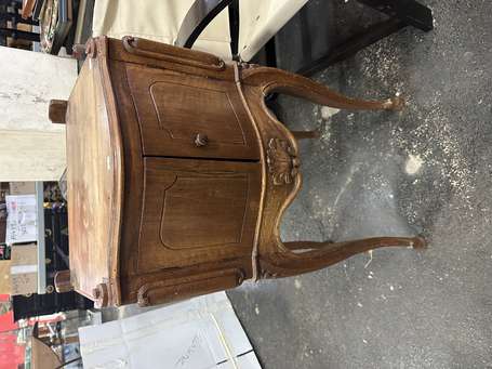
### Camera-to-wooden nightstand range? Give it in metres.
I'd say 1.13 metres.

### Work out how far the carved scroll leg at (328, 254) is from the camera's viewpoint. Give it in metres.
It's about 1.35 metres away.

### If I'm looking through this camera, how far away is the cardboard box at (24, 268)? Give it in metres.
Estimated at 2.66 metres.

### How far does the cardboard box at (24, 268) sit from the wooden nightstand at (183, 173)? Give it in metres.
Looks like 1.78 metres.

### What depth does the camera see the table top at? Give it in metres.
Roughly 1.21 metres.

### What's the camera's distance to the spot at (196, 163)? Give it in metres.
Maybe 1.14 metres.

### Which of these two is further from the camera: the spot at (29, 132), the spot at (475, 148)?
The spot at (29, 132) is deeper.

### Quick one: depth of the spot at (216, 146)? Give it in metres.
Its depth is about 1.17 metres.

